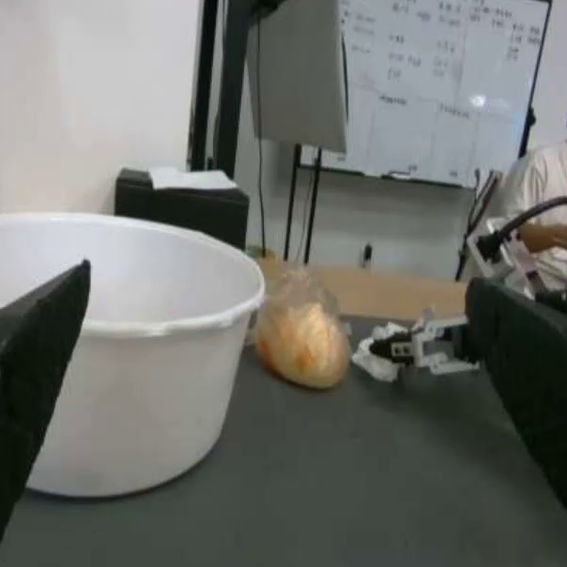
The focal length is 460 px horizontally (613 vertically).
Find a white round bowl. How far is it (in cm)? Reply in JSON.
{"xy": [100, 342], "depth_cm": 23.1}
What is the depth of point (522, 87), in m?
2.99
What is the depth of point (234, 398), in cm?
39.3
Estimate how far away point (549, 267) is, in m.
1.80
